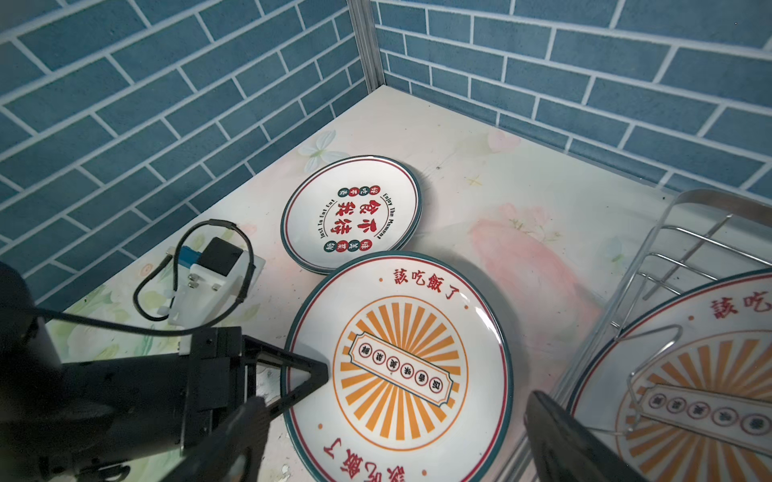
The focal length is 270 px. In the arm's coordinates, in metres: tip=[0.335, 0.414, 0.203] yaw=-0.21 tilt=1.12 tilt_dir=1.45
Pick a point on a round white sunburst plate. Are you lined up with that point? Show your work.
Round white sunburst plate: pixel (405, 415)
Where the gripper would land if lowered straight down: (425, 443)
Offset right in the image ≈ -0.016 m
Offset up in the image ≈ 0.018 m
Image right, in the arm's axes = (cos(yaw), sin(yaw)) = (cos(-0.21), sin(-0.21)) = (0.978, -0.208)
Image up, in the arm's axes = (-sin(yaw), cos(yaw)) = (0.208, 0.978)
Move = offset right * image right + offset up * image up = -0.016 * (0.978, -0.208) + 0.018 * (0.208, 0.978) = (-0.012, 0.021) m
Goal = tip + move = (0.335, 0.414) + (-0.012, 0.021) = (0.323, 0.435) m
Length of the move = sqrt((-0.012)^2 + 0.021^2) = 0.024 m
Lined up (within 0.02 m)? 0.024 >= 0.02, so no
